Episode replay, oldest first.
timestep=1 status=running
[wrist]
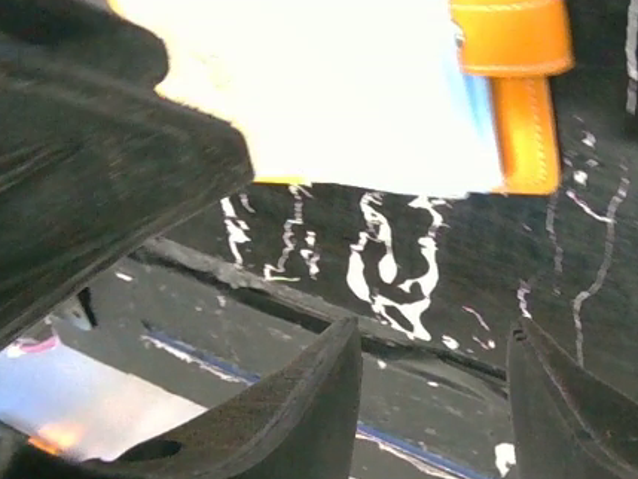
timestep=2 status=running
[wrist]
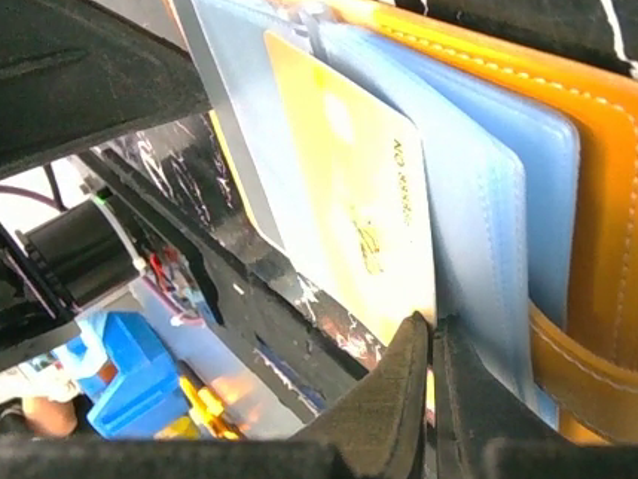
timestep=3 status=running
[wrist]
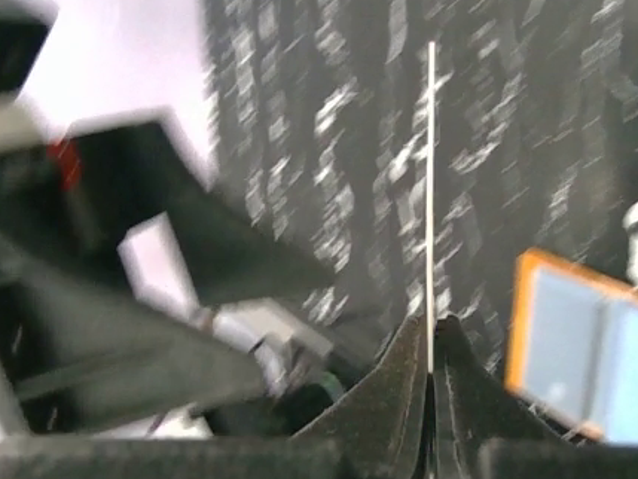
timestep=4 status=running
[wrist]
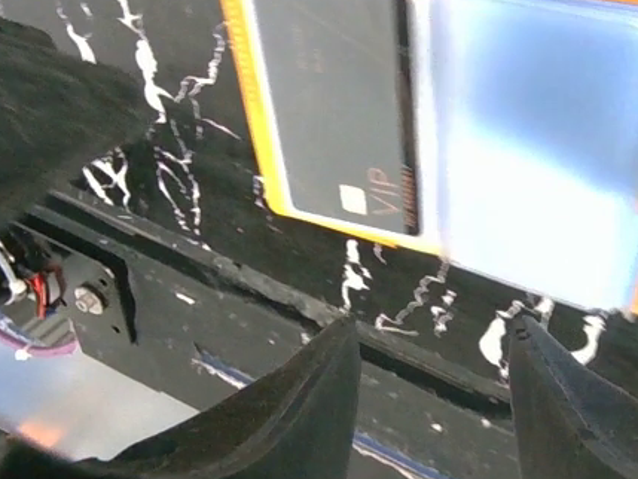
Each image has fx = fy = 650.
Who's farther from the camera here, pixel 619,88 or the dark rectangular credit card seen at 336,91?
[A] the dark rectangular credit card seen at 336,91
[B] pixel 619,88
[A] the dark rectangular credit card seen at 336,91

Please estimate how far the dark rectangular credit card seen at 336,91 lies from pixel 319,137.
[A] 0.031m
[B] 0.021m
[B] 0.021m

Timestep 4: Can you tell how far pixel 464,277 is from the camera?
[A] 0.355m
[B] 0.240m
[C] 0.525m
[B] 0.240m

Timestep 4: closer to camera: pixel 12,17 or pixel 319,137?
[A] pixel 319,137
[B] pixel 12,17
[A] pixel 319,137

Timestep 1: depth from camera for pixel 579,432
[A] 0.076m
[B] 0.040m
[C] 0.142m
[A] 0.076m

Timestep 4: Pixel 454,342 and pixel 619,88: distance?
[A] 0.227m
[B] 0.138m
[B] 0.138m

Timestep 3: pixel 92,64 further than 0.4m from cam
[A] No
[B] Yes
[B] Yes

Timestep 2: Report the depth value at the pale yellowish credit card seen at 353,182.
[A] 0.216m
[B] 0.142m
[B] 0.142m

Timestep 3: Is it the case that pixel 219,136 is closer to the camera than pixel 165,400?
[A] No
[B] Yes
[A] No

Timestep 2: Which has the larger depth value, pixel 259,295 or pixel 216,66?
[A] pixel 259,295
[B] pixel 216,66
[A] pixel 259,295

